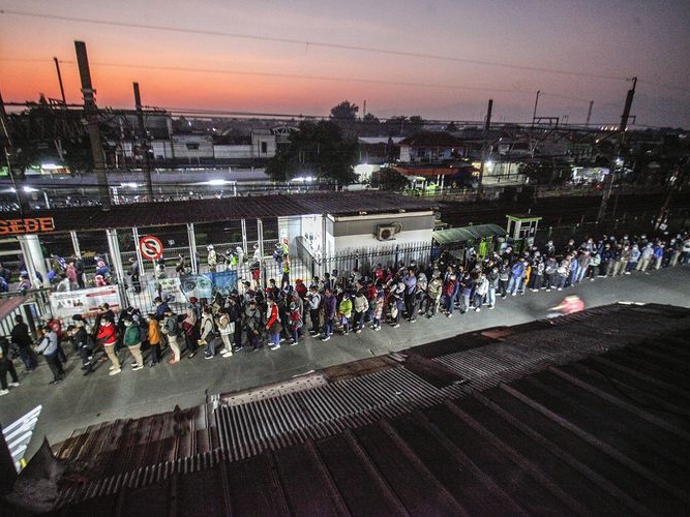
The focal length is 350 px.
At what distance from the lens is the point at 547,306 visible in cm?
1387

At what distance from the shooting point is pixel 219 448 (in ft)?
11.8

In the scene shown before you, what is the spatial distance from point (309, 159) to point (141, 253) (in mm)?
20169

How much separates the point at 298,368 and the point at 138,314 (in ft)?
15.8

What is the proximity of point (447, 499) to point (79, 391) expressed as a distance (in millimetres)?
9727

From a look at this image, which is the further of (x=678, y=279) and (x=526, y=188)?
(x=526, y=188)

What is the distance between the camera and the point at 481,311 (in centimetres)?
1331

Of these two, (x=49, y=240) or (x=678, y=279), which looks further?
(x=49, y=240)

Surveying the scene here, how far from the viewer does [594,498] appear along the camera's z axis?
284 centimetres

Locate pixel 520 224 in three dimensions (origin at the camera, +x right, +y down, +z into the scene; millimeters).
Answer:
(9918, -1906, 19894)

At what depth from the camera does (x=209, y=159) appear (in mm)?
50387

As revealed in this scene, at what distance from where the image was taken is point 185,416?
15.7 feet

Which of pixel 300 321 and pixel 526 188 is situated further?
pixel 526 188

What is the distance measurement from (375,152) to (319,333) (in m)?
47.2

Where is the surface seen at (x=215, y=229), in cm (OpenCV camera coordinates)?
(-1045, -238, 2778)

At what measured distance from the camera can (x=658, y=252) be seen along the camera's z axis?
1705cm

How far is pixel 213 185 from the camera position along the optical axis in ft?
116

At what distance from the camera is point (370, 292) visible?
11.5 meters

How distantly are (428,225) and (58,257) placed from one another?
17.1 metres

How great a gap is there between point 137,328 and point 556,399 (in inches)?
371

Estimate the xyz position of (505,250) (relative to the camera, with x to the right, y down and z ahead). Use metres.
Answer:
(8.01, -0.39, 17.60)

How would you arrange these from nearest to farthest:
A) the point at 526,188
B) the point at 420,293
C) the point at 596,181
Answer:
the point at 420,293
the point at 526,188
the point at 596,181

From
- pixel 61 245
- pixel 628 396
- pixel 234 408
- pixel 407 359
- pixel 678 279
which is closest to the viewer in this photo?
pixel 628 396
